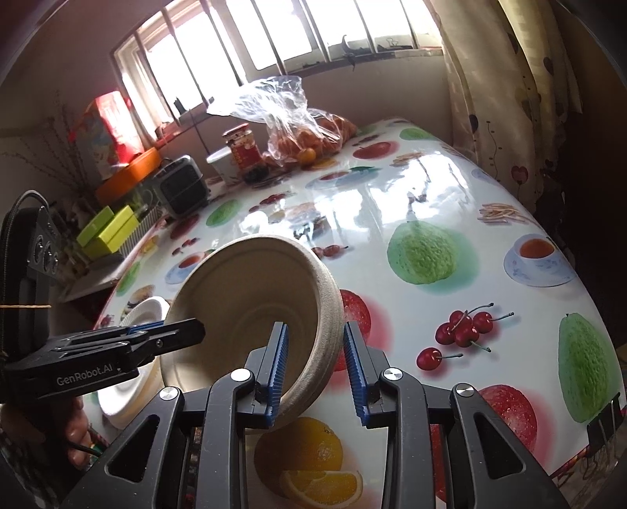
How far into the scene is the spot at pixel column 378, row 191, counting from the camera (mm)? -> Roughly 321 millimeters.
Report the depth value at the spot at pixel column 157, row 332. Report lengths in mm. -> I'd say 127 millimeters.
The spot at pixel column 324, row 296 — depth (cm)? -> It's 11.6 centimeters away.
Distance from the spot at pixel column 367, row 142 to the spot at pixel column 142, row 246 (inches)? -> ~24.2 inches
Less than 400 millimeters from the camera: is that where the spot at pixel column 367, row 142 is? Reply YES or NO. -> NO
